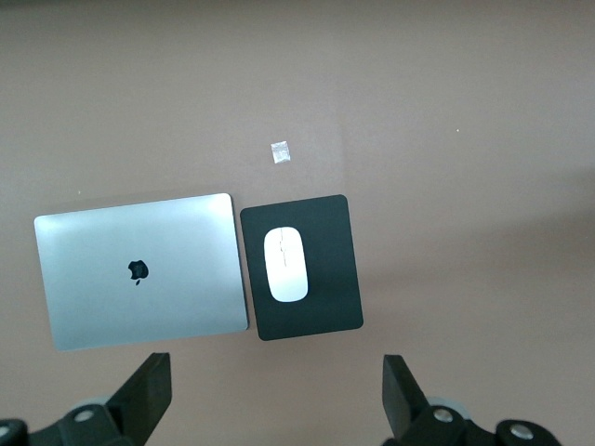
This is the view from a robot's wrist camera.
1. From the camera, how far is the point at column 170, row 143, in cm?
53.7 cm.
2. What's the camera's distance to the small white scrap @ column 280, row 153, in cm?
53.5 cm.
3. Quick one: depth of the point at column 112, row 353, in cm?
55.9 cm.
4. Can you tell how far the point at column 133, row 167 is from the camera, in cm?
54.0 cm.
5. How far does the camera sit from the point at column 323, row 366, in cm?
55.5 cm.
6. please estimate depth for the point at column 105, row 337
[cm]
55.0 cm.
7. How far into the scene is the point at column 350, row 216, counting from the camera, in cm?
54.0 cm.
